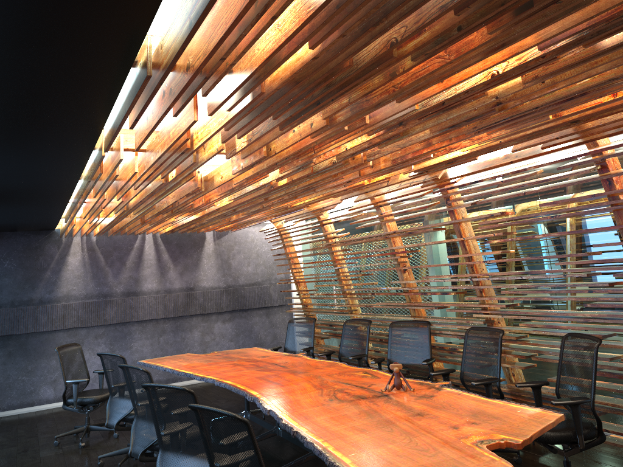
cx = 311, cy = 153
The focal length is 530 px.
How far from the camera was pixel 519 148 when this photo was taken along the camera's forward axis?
4.86 m

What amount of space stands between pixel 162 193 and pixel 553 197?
4.54 m

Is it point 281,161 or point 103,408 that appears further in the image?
point 103,408

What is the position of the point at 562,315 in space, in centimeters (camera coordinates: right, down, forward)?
(236, 152, 502)

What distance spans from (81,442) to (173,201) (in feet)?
11.3

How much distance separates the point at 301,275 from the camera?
9464 millimetres

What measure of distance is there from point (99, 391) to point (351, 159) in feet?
16.4

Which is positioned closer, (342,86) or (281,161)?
(342,86)

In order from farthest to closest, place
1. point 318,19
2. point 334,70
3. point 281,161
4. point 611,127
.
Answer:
1. point 281,161
2. point 611,127
3. point 334,70
4. point 318,19

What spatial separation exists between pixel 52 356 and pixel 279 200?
18.0 feet

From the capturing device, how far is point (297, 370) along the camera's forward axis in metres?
6.31

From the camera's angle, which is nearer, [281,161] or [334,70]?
[334,70]

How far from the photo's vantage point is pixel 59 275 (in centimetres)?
976

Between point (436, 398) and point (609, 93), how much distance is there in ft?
9.09

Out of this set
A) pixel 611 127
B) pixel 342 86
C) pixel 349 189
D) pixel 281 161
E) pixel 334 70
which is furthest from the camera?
pixel 349 189

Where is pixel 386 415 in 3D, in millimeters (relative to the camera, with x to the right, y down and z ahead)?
(570, 2002, 4082)

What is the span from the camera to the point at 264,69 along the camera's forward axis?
8.89 feet

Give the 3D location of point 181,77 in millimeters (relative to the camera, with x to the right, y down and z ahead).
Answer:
(-685, -401, 2814)

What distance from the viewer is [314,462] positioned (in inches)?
218

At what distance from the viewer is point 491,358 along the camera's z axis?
534cm

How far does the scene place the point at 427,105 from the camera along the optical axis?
3.49 m

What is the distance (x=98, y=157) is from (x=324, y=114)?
1923mm

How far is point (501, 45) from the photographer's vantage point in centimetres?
261
